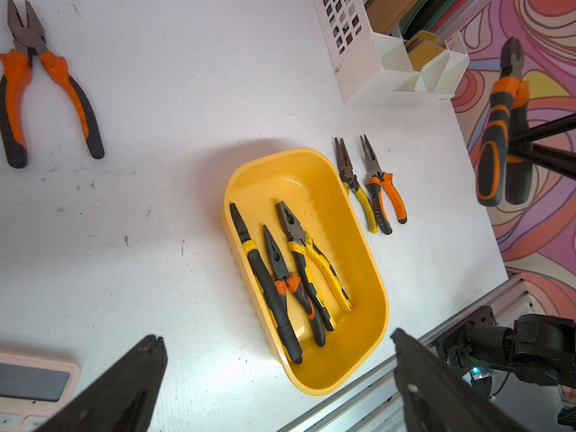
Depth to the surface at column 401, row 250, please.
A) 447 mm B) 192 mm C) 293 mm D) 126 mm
A
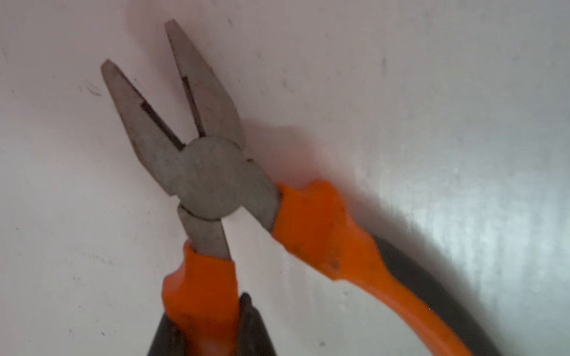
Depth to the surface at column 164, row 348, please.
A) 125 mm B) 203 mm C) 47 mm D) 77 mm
D
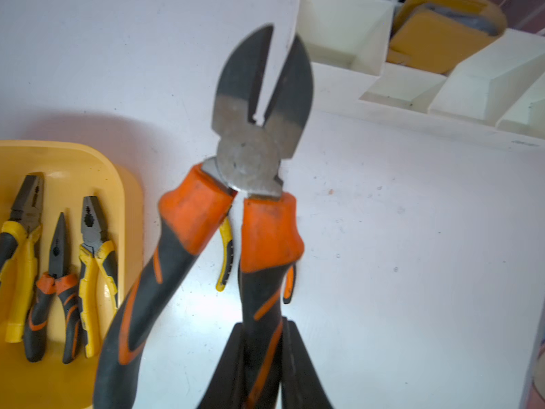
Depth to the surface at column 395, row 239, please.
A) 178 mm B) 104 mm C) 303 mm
C
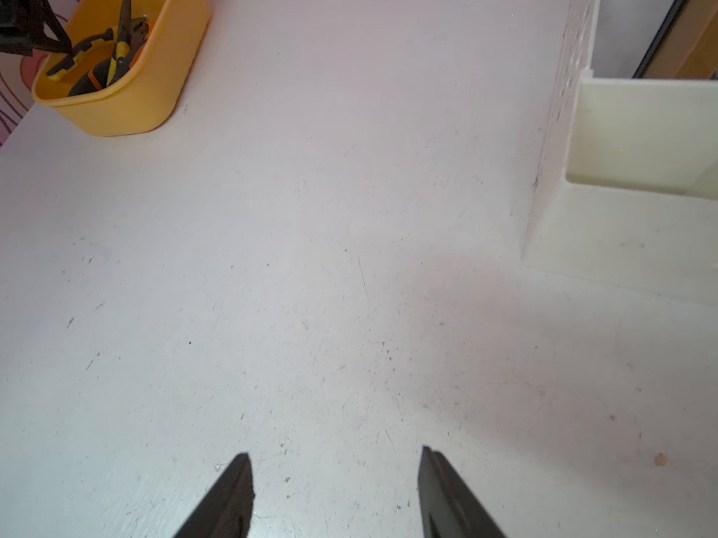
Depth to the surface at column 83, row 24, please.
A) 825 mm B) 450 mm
B
